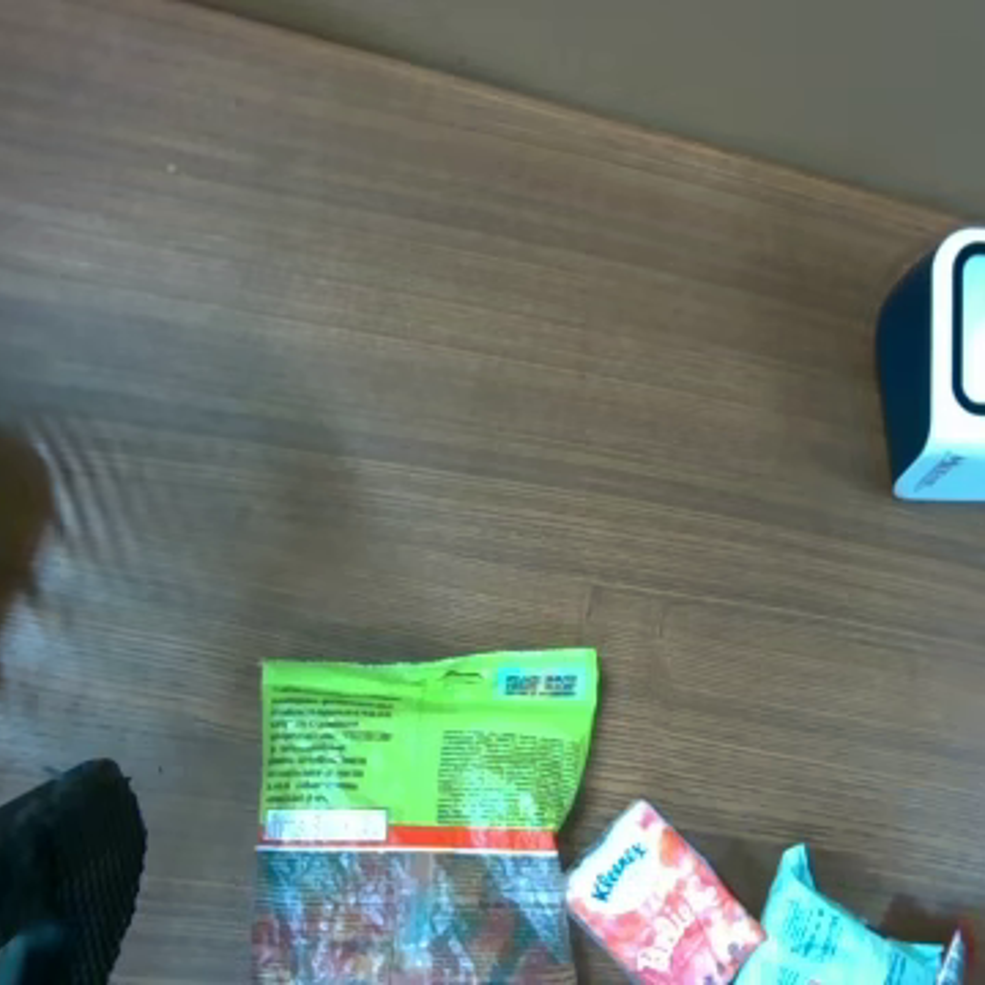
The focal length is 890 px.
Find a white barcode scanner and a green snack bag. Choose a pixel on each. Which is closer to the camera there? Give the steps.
White barcode scanner: pixel (983, 318), depth ≈ 42.9 cm
Green snack bag: pixel (425, 753), depth ≈ 36.3 cm
Comparison: 36.3 < 42.9
Closer: green snack bag
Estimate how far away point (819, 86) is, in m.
0.486
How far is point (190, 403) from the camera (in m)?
0.423
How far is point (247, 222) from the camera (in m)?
0.461
